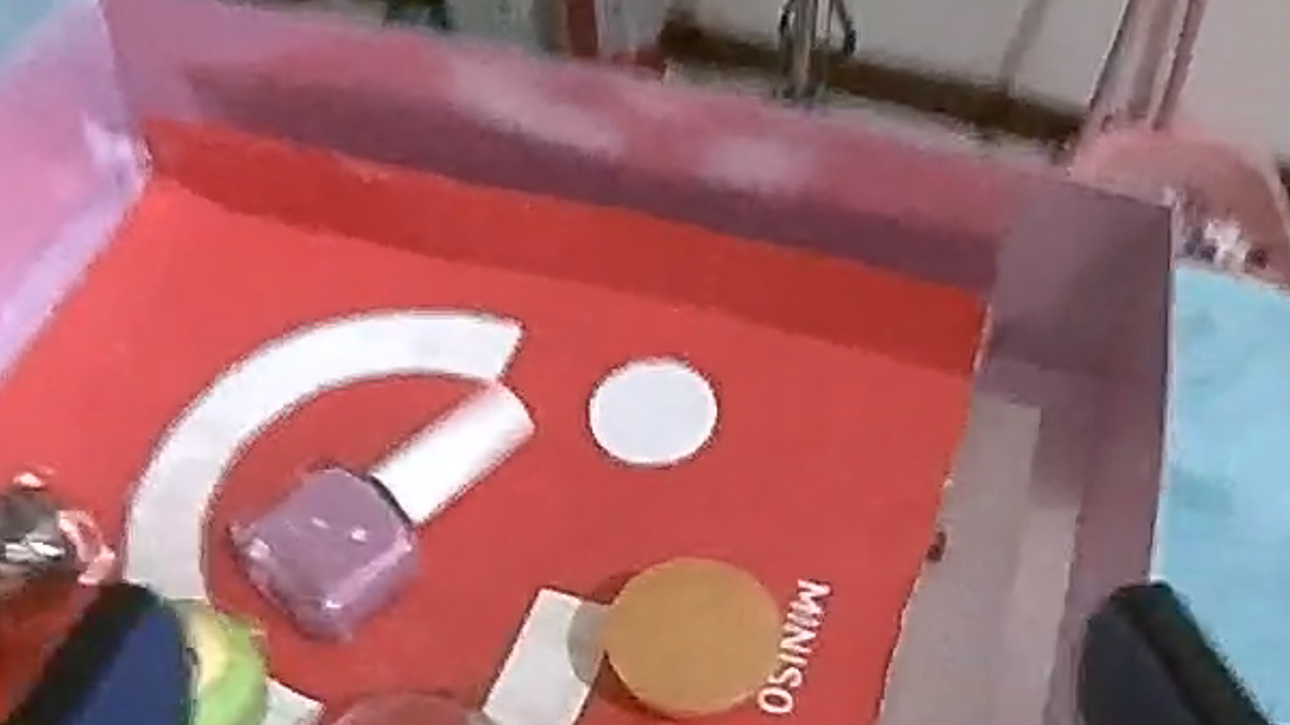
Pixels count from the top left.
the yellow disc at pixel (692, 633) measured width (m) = 0.037
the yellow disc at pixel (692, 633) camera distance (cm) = 27.4
